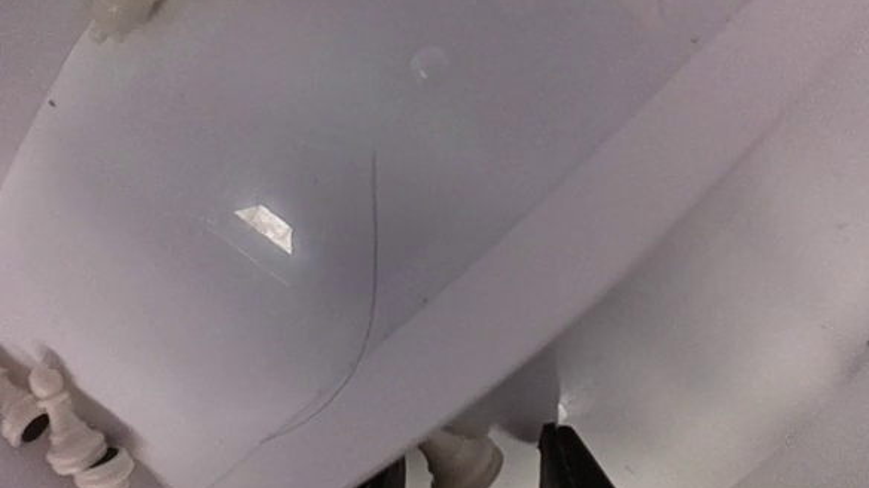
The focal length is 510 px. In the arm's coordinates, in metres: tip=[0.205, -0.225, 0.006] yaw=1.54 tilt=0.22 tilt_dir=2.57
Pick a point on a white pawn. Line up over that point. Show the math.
White pawn: pixel (78, 444)
Spot straight below the gripper: (473, 447)
Error right in the image ~ -0.090 m
Error up in the image ~ -0.001 m
Image right, in the arm's axes = (cos(yaw), sin(yaw)) = (cos(1.54), sin(1.54)) = (0.031, 1.000)
Image up, in the arm's axes = (-sin(yaw), cos(yaw)) = (-1.000, 0.031)
Move = error right * image right + error up * image up = -0.090 * (0.031, 1.000) + (-0.001) * (-1.000, 0.031) = (-0.002, -0.090) m
Goal = tip + move = (0.205, -0.225) + (-0.002, -0.090) = (0.203, -0.315) m
Distance to move = sqrt((-0.002)**2 + (-0.090)**2) = 0.090 m
Already lined up (within 0.02 m)? 0.090 >= 0.02, so no
